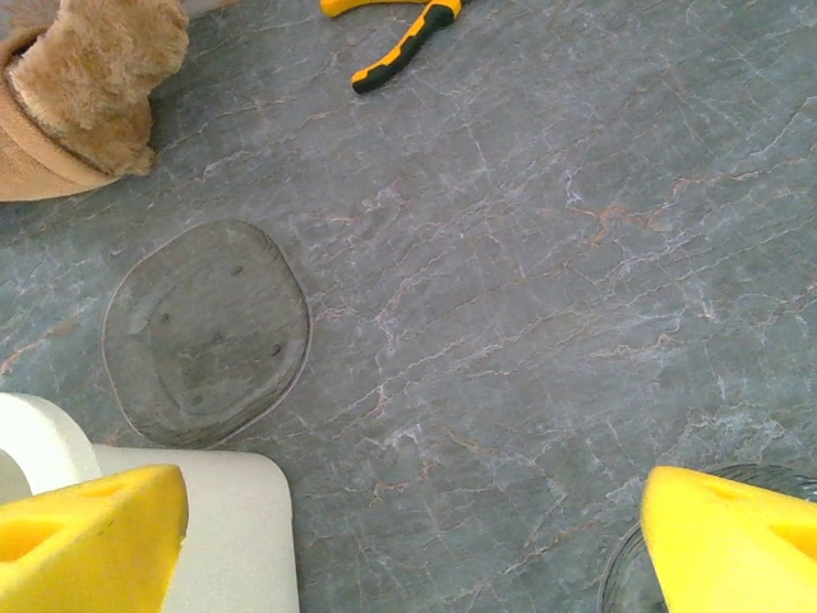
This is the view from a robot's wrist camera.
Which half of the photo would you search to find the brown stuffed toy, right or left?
Left.
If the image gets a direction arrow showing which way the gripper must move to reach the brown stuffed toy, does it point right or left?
Left.
